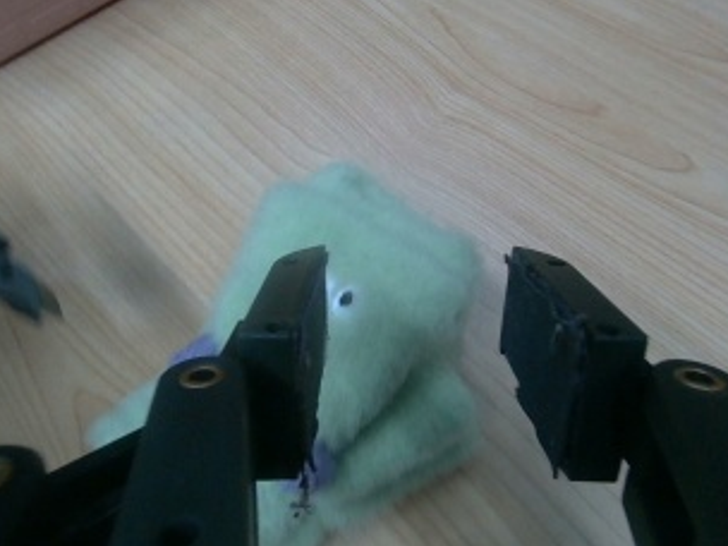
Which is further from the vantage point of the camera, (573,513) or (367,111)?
(367,111)

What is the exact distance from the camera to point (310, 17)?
25.8 cm

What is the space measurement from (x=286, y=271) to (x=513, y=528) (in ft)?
0.365

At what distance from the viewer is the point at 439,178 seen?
20.9cm

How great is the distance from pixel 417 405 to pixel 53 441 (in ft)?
0.410

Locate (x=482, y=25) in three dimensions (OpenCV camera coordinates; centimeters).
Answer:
(5.7, -11.9, 24.7)

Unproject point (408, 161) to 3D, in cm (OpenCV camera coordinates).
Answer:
(1.8, -4.6, 21.4)

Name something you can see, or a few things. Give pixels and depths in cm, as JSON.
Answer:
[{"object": "green plush glove", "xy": [386, 305], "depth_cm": 12.6}]

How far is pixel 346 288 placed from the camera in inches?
5.06

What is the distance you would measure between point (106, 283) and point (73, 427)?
0.176 ft

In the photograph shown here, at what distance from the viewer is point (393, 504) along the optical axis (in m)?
0.157

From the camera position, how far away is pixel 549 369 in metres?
0.078

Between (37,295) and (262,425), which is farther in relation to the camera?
(37,295)

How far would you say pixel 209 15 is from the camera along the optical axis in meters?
0.265

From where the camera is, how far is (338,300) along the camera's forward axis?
0.422ft

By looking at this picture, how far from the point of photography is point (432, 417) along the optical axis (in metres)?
0.138

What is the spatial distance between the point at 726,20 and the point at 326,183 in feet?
0.708

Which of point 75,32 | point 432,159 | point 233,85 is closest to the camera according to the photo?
point 432,159
